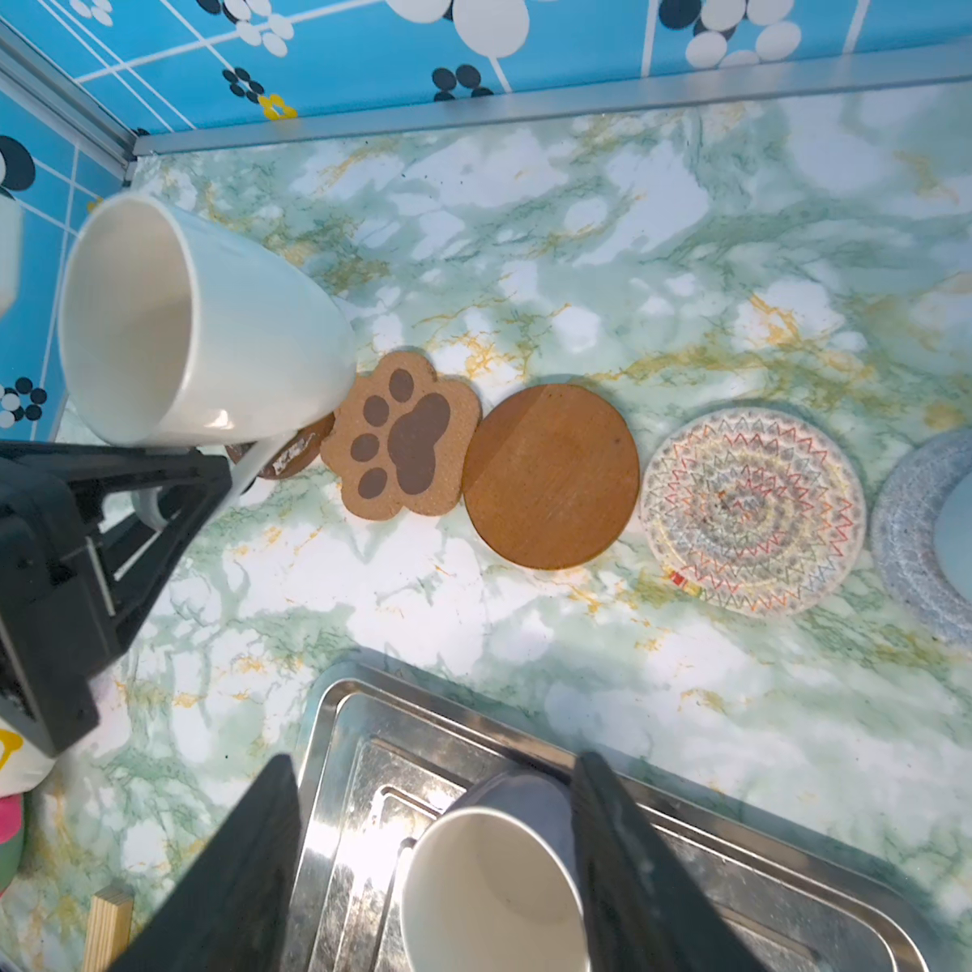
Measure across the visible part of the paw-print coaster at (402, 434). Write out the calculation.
Actual size: about 11.6 cm
Edges: (378, 520), (421, 355)
Apparent size = sqrt((421 - 378)^2 + (520 - 355)^2) = 171 px
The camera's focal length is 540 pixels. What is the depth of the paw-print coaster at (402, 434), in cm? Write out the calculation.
Depth = focal length * actual size / apparent size = 540 * 11.6 / 171 = 36.6 cm
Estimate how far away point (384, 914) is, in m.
0.337
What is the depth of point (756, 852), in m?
0.264
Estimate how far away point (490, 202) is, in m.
0.401
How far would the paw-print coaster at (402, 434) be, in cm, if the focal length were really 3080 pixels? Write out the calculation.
Depth = focal length * actual size / apparent size = 3080 * 11.6 / 171 = 208.9 cm
